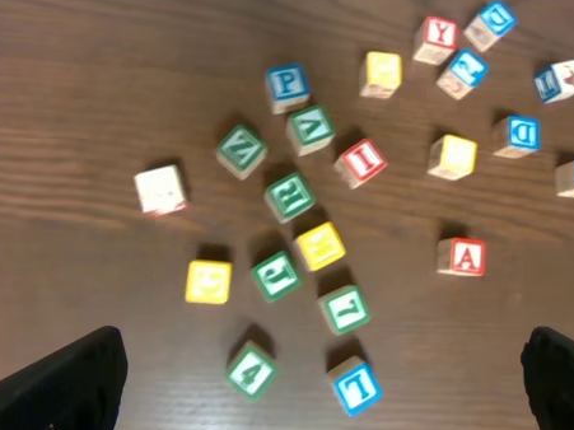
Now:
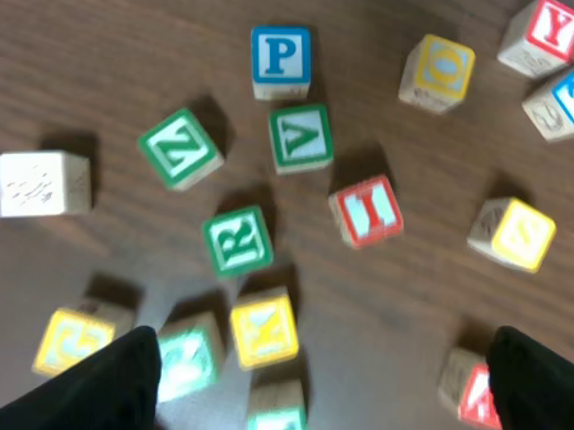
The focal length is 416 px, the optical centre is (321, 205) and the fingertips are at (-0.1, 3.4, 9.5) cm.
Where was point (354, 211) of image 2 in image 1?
[355, 162]
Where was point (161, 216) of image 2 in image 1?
[232, 200]
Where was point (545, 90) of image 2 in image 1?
[446, 70]
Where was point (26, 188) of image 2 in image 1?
[156, 191]
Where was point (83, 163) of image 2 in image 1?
[180, 174]
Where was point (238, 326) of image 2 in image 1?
[303, 246]
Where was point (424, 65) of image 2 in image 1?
[372, 70]
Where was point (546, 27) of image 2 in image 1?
[436, 33]
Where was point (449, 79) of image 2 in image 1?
[389, 75]
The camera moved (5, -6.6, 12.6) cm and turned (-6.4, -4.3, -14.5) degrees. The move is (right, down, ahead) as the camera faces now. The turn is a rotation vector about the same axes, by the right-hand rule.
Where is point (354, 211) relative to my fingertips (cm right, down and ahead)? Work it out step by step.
In image 1: (355, 162)
Lens distortion: small
Without the rotation = (355, 162) rotated by (6.4, 4.3, 14.5) degrees = (403, 128)
Shift in y = 128 − 211 = -83 px
Pixels from centre = 128 − 205 = -77 px
Depth = (focal length × move down − pixels from centre × move ahead) / shift = (416 × (-6.6) − (-77) × 12.6) / (-83) = (-2745.6 − (-970.2)) / (-83) = -1775.4 / (-83) = 21.4 cm
Right of the camera = (x − centre x) × depth / focal length = (354 − 321) × 21.4 / 416 = 1.7 cm
Down from the camera = (y − centre y) × depth / focal length = (211 − 205) × 21.4 / 416 = 0.3 cm
From the fingertips = (right, down, depth) − fingertips = (1.7, 0.3, 21.4) − (-0.1, 3.4, 9.5) = (1.8, -3.1, 11.9) cm
Between the fingers? no
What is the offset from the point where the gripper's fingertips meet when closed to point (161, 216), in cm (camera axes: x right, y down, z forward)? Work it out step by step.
In image 1: (232, 200)
Lens distortion: small
Without the rotation = (232, 200) rotated by (6.4, 4.3, 14.5) degrees = (273, 136)
Shift in x = 273 − 161 = 112 px
Pixels from centre = 273 − 321 = -48 px
Depth = (focal length × move right − pixels from centre × move ahead) / shift = (416 × 5 − (-48) × 12.6) / 112 = (2080 − (-604.8)) / 112 = 2684.8 / 112 = 24.0 cm
Right of the camera = (x − centre x) × depth / focal length = (161 − 321) × 24.0 / 416 = -9.2 cm
Down from the camera = (y − centre y) × depth / focal length = (216 − 205) × 24.0 / 416 = 0.6 cm
From the fingertips = (right, down, depth) − fingertips = (-9.2, 0.6, 24.0) − (-0.1, 3.4, 9.5) = (-9.1, -2.8, 14.5) cm
Between the fingers? no
